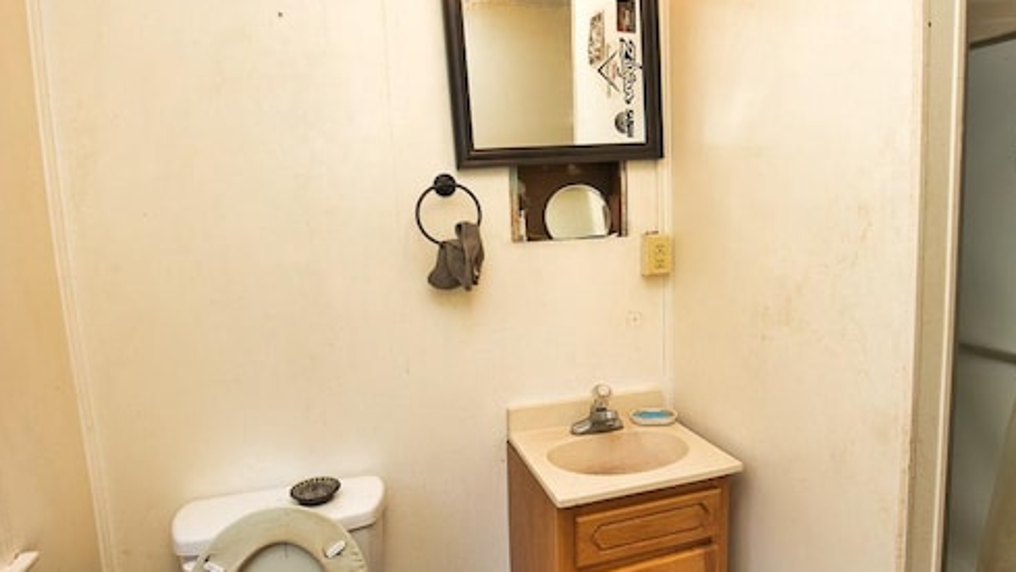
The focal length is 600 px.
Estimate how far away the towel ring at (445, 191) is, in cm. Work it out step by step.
Endpoints: (415, 224), (479, 199)
Real size ≈ 17.9 cm
Size in the image = sqrt((479 - 415)^2 + (224 - 199)^2) = 69 px
Distance from the camera = focal length * real size / size in the image = 600 * 17.9 / 69 = 155.7 cm
